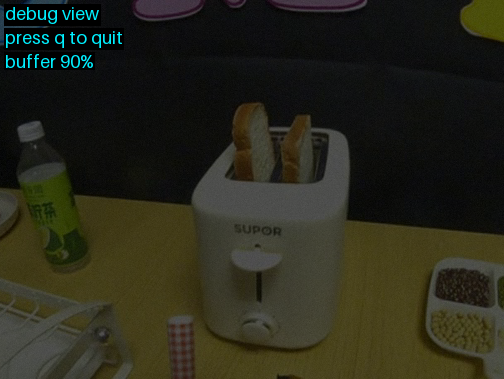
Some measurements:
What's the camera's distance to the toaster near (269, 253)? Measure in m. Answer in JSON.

{"value_m": 0.285}

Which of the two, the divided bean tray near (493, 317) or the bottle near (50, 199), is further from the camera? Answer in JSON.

{"value": "bottle"}

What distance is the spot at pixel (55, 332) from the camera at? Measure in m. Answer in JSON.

{"value_m": 0.349}

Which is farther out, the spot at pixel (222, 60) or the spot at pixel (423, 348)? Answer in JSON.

{"value": "spot at pixel (222, 60)"}

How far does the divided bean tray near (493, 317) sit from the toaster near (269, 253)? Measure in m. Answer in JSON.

{"value_m": 0.249}

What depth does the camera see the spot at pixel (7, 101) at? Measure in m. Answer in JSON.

{"value_m": 0.659}

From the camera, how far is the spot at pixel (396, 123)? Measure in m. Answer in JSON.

{"value_m": 0.577}

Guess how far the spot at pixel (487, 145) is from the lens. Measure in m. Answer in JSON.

{"value_m": 0.568}

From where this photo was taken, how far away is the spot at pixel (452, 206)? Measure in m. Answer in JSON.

{"value_m": 0.621}

